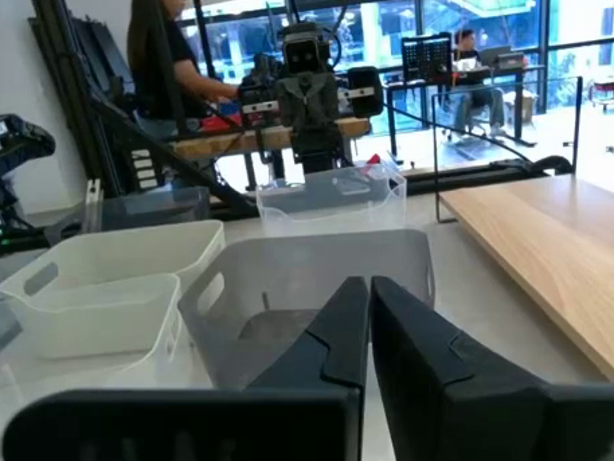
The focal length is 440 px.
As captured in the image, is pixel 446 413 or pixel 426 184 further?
pixel 426 184

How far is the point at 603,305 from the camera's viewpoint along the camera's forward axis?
324mm

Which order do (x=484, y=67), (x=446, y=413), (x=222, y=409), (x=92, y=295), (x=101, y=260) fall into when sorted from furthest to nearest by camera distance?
(x=484, y=67) → (x=101, y=260) → (x=92, y=295) → (x=446, y=413) → (x=222, y=409)

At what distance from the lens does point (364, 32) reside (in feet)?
11.09

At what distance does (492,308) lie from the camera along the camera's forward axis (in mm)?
416

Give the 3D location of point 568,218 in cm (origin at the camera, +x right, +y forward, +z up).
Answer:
(30.5, 48.9, 1.4)

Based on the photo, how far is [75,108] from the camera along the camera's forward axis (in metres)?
0.73

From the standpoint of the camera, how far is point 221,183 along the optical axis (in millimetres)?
803

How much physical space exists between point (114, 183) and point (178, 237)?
12.16 inches

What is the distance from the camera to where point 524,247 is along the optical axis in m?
0.44

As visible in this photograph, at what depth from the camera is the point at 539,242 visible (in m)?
0.44

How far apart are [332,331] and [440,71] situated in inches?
140.02

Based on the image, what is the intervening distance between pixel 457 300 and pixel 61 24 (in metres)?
0.69

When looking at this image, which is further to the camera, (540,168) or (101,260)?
(540,168)

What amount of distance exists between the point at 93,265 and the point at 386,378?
21.25 inches

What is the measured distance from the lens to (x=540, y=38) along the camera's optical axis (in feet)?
11.05

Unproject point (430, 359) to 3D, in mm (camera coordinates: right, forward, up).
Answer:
(19, 67, -20)

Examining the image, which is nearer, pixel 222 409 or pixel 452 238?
pixel 222 409

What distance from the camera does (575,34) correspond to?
338.3cm

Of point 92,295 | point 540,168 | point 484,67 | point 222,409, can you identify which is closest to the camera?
point 222,409

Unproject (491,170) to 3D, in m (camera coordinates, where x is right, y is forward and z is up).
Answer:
(0.351, 0.815, 0.115)

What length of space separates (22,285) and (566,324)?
49.8cm

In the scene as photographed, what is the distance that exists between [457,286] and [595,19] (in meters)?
4.02
